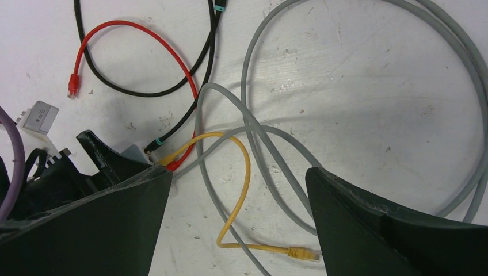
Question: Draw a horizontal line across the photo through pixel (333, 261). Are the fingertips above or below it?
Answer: The fingertips appear above pixel (333, 261) in the photo.

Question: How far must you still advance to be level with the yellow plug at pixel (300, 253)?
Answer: Roughly 1.5 cm ahead of the tips.

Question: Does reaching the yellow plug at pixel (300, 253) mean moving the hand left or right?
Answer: It's right for the yellow plug at pixel (300, 253).

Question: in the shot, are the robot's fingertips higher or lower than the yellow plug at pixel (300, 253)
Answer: In the shot, the robot's fingertips appear higher than the yellow plug at pixel (300, 253).

